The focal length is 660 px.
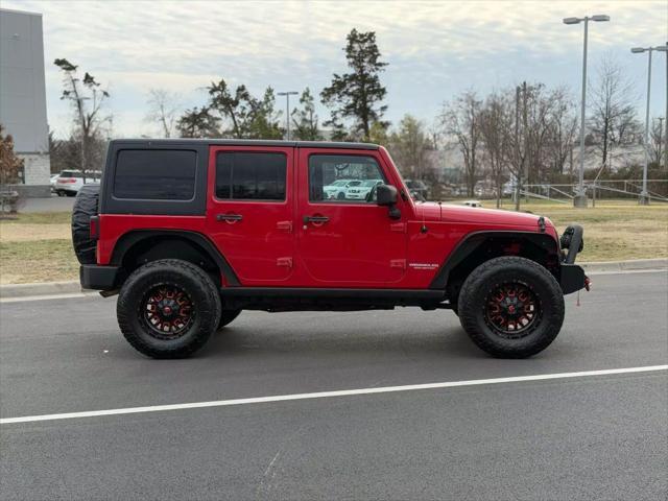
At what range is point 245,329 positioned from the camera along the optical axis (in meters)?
7.41

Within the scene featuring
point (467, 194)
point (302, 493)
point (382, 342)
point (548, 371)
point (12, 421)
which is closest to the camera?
point (302, 493)

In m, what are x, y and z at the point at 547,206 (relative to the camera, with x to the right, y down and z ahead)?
(10.47, -2.18, 32.44)

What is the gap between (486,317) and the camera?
19.9 ft

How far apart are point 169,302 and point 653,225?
17.4m

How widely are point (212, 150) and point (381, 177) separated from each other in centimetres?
157

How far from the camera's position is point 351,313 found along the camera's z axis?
833 cm

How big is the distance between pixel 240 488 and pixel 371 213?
3.05 metres

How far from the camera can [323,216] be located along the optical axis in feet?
19.6

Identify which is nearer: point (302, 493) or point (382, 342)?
point (302, 493)

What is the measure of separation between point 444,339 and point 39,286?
20.9ft

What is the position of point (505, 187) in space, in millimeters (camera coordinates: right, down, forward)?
(11953, -4396, 46031)

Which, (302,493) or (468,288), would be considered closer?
(302,493)

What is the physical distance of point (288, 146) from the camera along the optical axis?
6.08m

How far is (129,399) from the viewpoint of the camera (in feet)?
16.4

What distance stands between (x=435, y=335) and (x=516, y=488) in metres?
3.56

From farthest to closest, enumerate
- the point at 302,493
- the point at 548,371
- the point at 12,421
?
1. the point at 548,371
2. the point at 12,421
3. the point at 302,493

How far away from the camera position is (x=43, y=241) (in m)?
15.7

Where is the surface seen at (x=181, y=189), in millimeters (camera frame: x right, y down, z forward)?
(-1397, -558, 6043)

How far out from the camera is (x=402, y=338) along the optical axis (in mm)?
6906

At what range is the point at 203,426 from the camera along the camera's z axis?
14.5 feet

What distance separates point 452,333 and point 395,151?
5032 cm

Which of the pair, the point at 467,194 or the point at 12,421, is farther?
the point at 467,194
